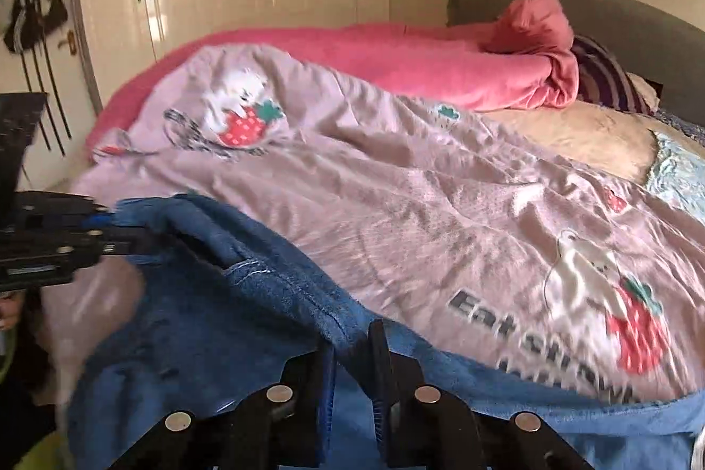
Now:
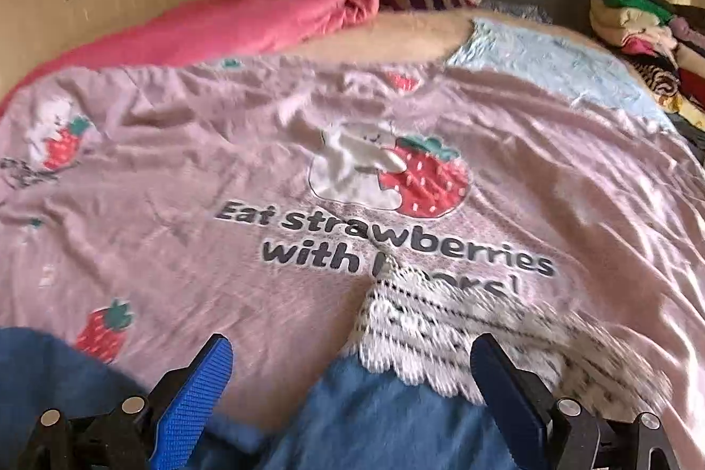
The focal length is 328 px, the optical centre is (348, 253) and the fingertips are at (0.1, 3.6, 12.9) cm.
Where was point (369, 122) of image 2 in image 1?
[596, 246]
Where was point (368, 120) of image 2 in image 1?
[594, 243]
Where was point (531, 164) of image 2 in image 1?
out of view
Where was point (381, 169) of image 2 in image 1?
[608, 309]
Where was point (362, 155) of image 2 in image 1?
[593, 287]
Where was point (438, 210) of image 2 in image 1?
[644, 370]
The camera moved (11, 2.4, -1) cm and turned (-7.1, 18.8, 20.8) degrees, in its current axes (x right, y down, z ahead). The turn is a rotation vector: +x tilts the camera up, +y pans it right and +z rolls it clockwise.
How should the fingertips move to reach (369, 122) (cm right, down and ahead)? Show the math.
In image 1: (596, 246)
Lens distortion: too large to triangulate
Depth ≈ 32.6 cm
Right of the camera ≈ 2.2 cm
Down from the camera ≈ -13.8 cm
Offset = (right, down, depth) - fingertips = (2.2, -13.8, 32.6) - (0.1, 3.6, 12.9) = (2.1, -17.4, 19.7) cm
Between the fingers? no
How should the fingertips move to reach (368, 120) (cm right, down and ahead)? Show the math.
In image 1: (594, 243)
Lens distortion: too large to triangulate
Depth ≈ 32.9 cm
Right of the camera ≈ 2.2 cm
Down from the camera ≈ -14.2 cm
Offset = (right, down, depth) - fingertips = (2.2, -14.2, 32.9) - (0.1, 3.6, 12.9) = (2.1, -17.8, 20.0) cm
Between the fingers? no
